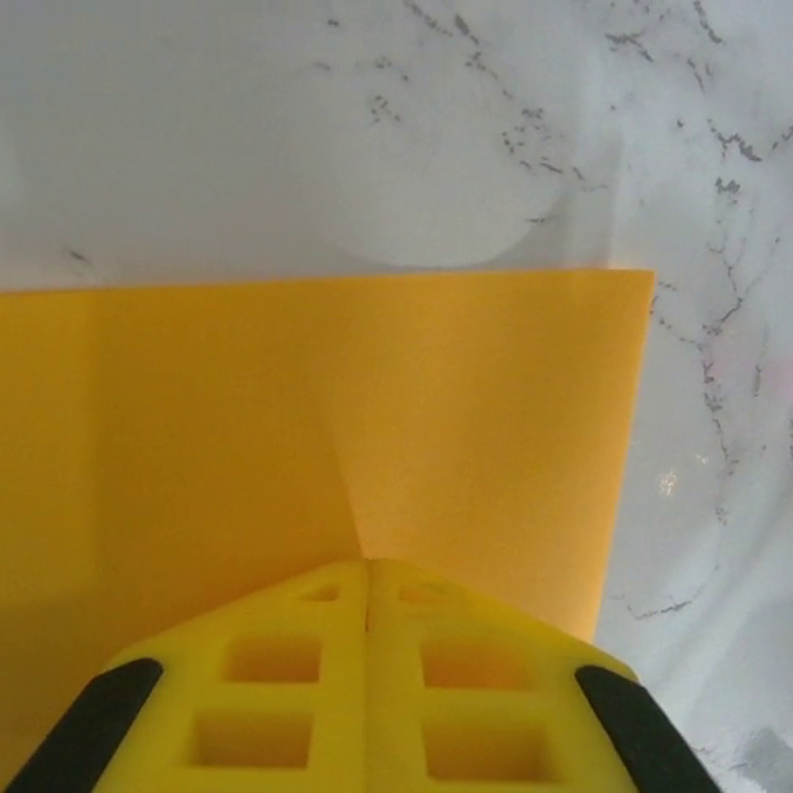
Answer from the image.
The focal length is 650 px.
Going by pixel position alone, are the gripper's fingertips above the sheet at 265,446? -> No.
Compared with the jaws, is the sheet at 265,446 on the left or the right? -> Confirmed: left.
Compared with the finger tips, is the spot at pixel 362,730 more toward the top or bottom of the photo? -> The spot at pixel 362,730 is nearer the bottom of the photo than the finger tips.
